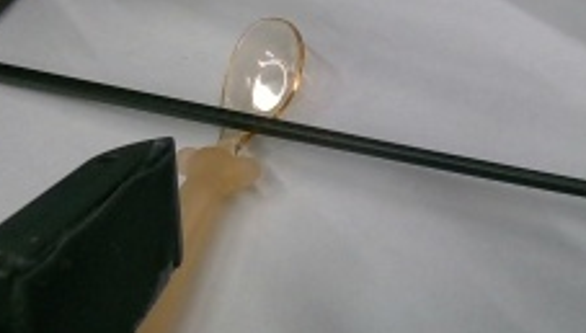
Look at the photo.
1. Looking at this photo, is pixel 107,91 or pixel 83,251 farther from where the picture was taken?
pixel 107,91
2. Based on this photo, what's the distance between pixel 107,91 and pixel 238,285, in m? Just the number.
0.09
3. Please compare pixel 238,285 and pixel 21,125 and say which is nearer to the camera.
pixel 238,285
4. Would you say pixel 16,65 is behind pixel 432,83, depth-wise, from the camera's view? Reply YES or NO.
YES
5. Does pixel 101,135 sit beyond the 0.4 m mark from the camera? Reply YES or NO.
NO
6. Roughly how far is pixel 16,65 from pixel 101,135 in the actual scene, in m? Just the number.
0.05
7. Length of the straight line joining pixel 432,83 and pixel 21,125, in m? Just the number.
0.14
